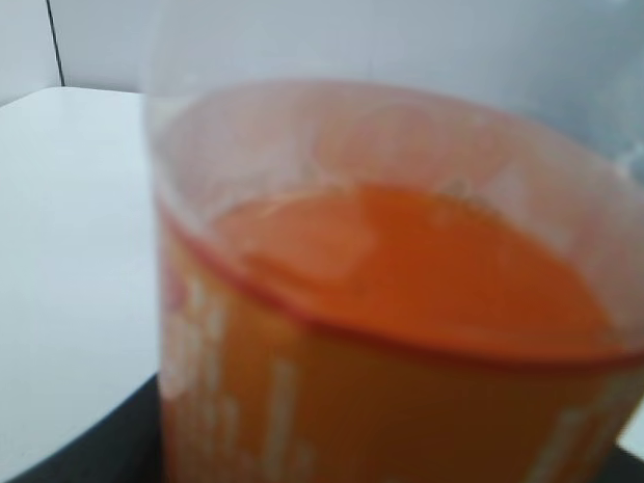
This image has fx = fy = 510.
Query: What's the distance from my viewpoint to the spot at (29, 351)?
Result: ~0.277 m.
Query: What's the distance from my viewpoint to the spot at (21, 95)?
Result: ~0.615 m.
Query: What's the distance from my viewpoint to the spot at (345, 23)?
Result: ~0.604 m.
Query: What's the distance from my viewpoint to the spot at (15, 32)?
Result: ~0.586 m.
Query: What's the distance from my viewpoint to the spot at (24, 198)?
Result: ~0.412 m.
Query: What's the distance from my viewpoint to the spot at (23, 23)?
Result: ~0.594 m.
